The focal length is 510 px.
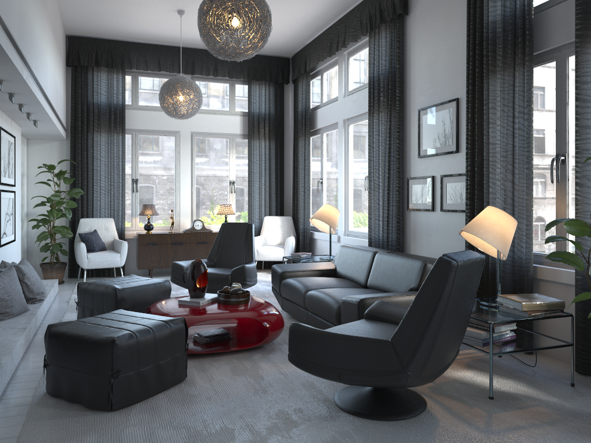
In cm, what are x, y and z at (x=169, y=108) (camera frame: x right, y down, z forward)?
(-145, -107, 589)

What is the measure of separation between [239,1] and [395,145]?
8.11ft

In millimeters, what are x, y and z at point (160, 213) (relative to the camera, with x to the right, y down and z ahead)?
(-1970, 177, 7477)

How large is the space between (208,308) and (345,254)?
1.67 meters

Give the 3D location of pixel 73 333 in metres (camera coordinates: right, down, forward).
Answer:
(-1.17, 0.70, 2.69)

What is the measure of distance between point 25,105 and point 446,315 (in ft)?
13.1

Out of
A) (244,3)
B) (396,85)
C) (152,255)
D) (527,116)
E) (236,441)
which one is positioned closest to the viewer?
(236,441)

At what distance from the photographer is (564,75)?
338 cm

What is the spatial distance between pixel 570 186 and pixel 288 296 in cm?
239

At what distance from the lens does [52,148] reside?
22.8 ft

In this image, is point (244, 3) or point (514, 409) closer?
point (514, 409)

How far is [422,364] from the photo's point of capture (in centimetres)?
229

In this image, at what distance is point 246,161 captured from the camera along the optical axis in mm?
7921

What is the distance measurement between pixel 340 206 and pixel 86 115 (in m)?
3.68

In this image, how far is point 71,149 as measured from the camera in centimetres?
694

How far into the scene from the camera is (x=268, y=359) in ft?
11.0

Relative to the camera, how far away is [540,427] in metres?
2.37

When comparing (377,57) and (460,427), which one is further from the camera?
(377,57)

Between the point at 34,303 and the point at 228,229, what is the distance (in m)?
2.00

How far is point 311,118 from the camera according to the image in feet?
24.6

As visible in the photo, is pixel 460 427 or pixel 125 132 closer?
pixel 460 427

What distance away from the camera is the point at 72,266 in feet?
22.8

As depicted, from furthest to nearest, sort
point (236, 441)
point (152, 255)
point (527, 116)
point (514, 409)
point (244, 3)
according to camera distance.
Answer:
point (152, 255) > point (527, 116) > point (244, 3) > point (514, 409) > point (236, 441)
